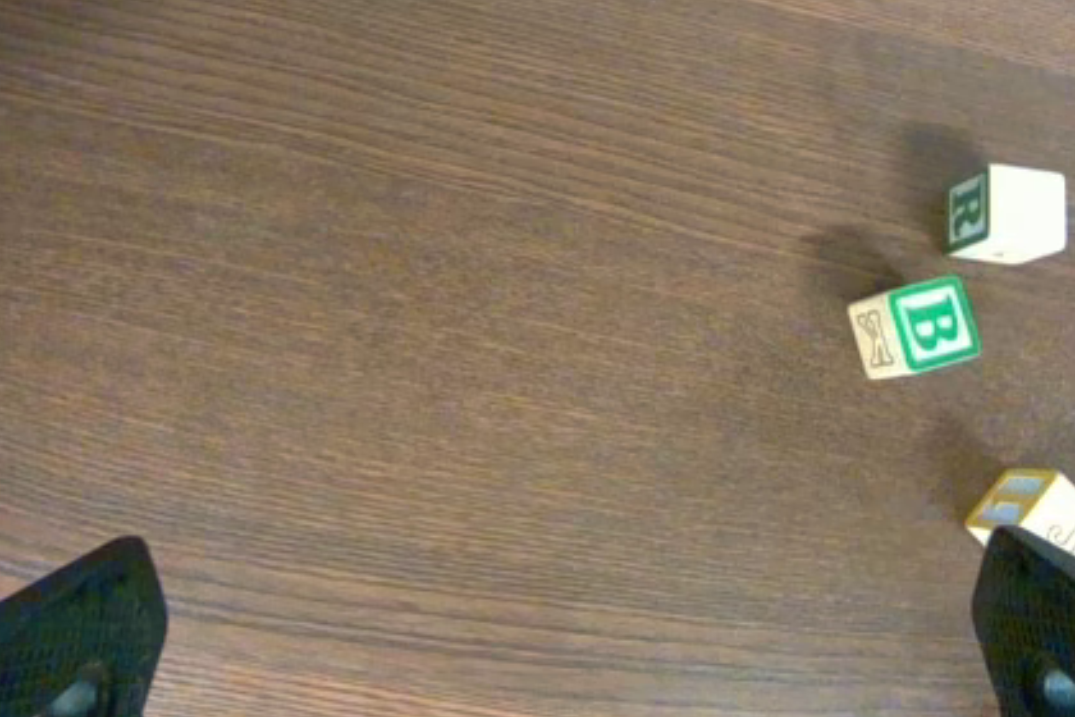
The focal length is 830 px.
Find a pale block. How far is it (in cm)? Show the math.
Position in the image: (1009, 203)
Edge pixels: (1007, 165), (1007, 262)
Size in pixels = 262 - 165 = 97 px
Actual size ≈ 3.7 cm
Distance = focal length * actual size / size in pixels = 830 * 3.7 / 97 = 31.7 cm
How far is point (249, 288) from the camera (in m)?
0.297
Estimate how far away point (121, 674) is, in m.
0.086
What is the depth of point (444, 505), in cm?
29.2
